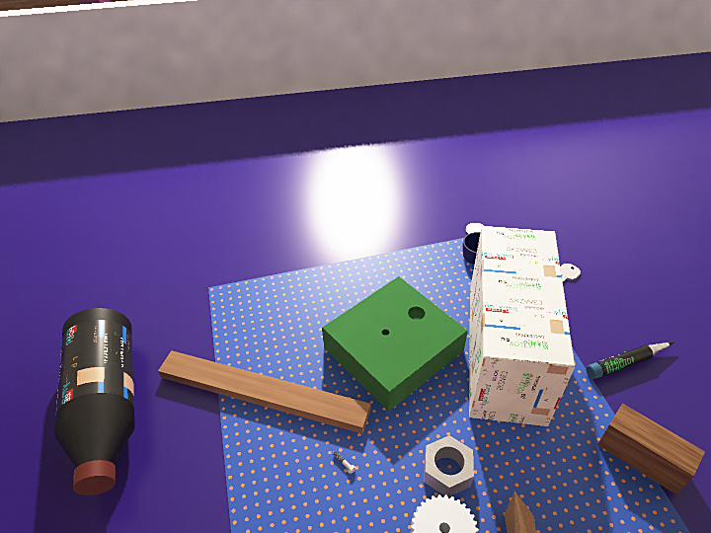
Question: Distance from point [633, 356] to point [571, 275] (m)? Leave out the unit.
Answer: 0.119

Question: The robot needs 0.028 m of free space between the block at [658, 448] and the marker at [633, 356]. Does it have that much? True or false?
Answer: True.

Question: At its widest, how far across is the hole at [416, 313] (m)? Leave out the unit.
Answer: 0.017

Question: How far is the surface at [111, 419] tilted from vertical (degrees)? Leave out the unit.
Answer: 39

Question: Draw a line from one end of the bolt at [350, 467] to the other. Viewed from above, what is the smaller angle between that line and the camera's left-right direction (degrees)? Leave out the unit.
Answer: 46

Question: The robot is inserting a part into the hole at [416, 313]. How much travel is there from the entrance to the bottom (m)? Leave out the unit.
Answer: 0.007

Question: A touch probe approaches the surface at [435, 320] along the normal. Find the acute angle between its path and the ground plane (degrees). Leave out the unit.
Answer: 90

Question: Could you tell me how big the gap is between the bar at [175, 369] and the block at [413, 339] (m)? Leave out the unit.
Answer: 0.011

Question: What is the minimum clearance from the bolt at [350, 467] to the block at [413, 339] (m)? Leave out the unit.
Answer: 0.060

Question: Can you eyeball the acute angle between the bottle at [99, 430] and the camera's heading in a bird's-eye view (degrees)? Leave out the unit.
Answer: 15

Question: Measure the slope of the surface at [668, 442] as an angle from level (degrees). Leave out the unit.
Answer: 0

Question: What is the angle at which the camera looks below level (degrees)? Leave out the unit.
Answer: 46

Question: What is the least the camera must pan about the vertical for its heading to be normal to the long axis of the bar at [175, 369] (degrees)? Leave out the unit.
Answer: 18

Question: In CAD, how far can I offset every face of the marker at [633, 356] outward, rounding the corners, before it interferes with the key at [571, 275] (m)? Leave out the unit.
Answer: 0.100

